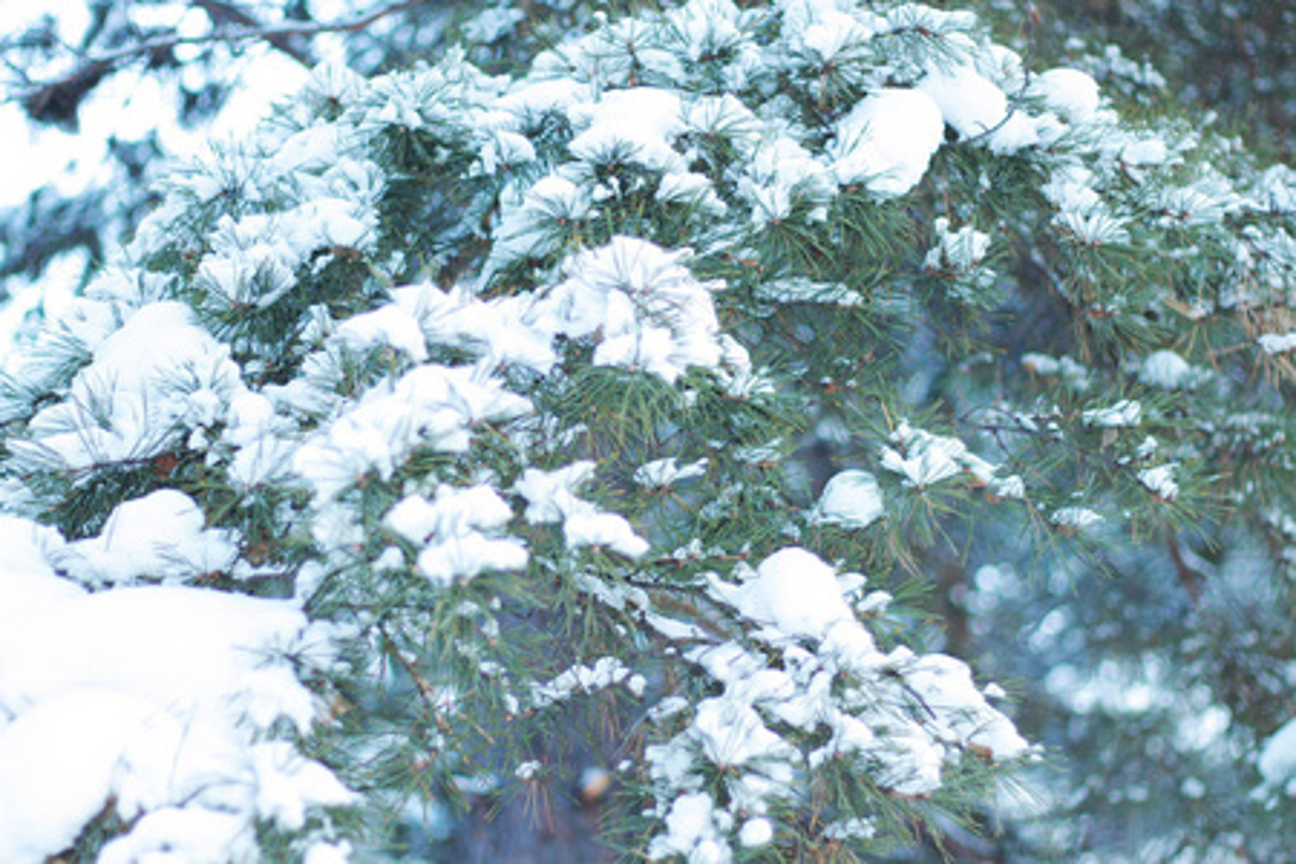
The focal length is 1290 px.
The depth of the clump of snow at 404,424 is 1.098 meters.
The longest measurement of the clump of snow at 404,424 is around 0.190 meters.
